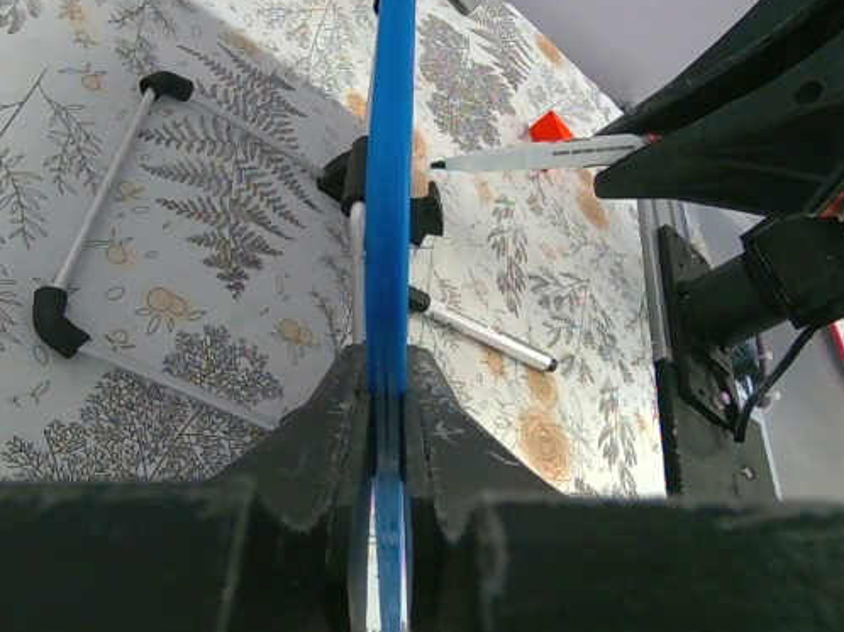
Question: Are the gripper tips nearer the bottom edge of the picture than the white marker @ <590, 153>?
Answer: Yes.

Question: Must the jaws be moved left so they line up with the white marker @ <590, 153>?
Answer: No

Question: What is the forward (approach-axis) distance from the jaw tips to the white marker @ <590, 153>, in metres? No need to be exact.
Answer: About 0.12 metres.

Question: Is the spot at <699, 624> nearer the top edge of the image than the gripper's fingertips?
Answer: No.

